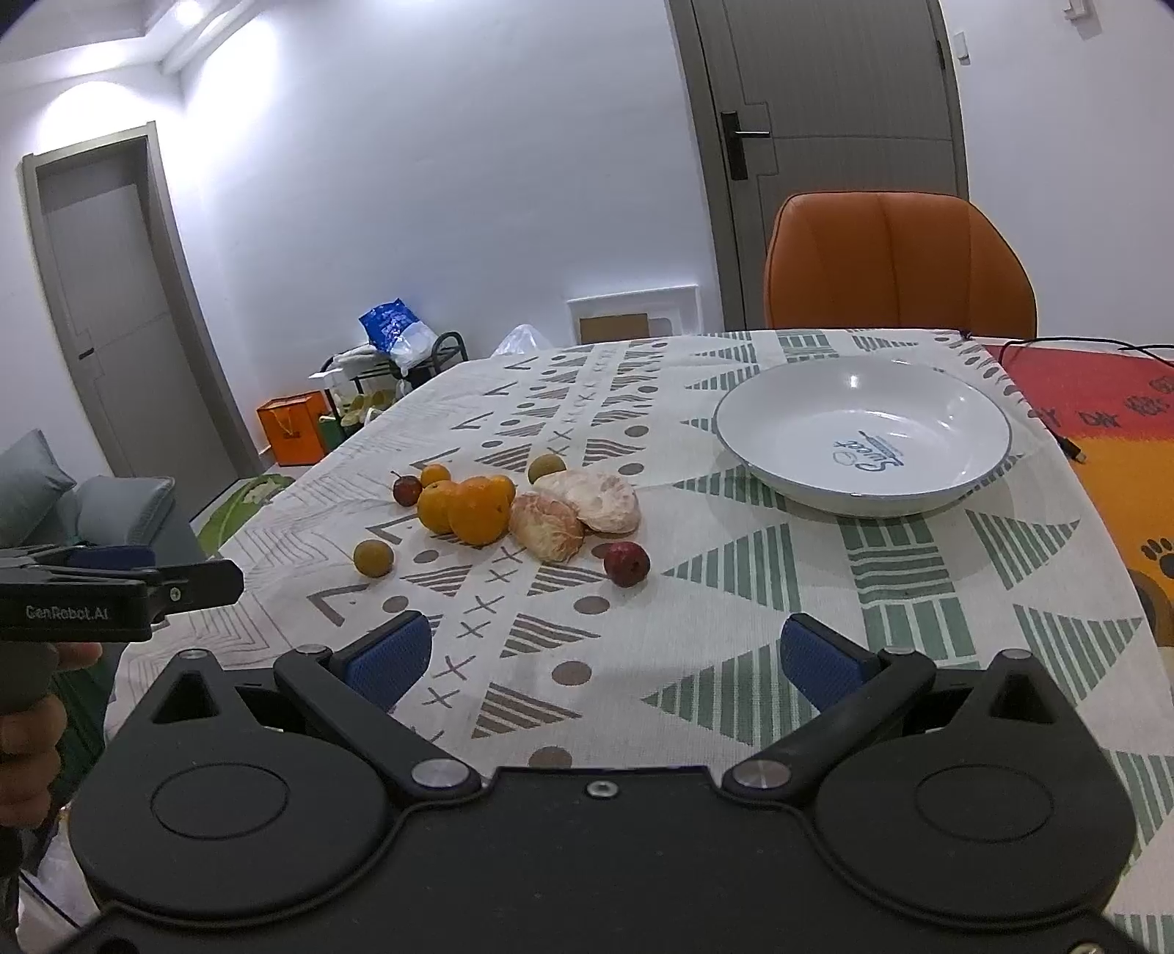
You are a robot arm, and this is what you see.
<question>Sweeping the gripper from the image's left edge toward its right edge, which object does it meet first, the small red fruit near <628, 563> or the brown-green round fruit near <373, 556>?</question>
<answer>the brown-green round fruit</answer>
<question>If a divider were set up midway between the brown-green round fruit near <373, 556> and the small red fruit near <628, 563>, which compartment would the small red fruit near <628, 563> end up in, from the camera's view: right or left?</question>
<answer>right</answer>
